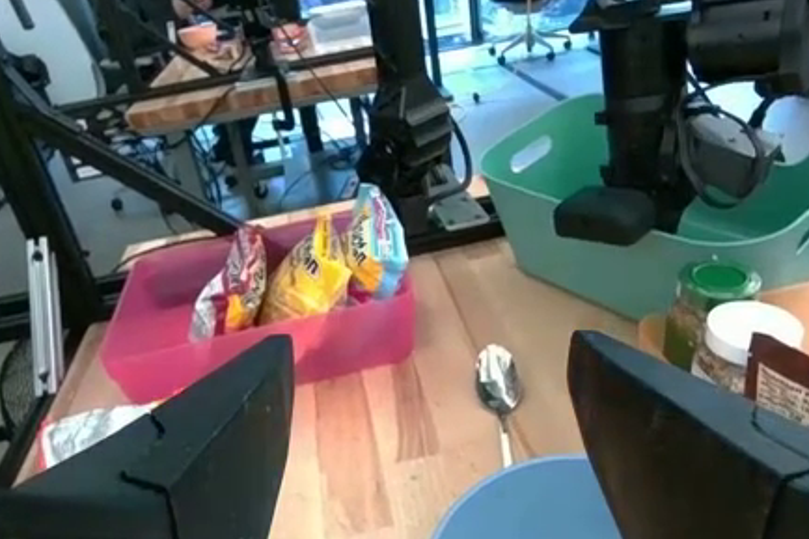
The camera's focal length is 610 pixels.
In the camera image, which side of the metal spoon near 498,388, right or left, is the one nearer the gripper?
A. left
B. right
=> A. left
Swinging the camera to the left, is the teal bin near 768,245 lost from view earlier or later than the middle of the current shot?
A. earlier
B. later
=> A. earlier
